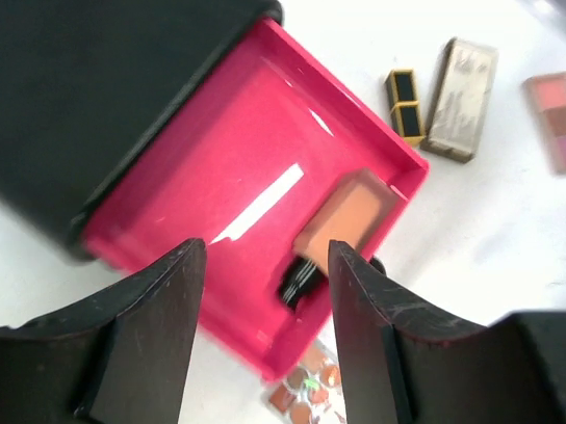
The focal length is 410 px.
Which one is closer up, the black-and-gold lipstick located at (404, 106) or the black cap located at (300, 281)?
black cap
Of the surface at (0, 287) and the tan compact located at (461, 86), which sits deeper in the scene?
tan compact located at (461, 86)
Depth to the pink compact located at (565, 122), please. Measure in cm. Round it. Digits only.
43
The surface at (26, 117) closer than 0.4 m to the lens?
yes
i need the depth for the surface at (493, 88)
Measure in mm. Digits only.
436
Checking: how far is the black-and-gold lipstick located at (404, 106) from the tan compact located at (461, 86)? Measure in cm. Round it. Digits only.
7
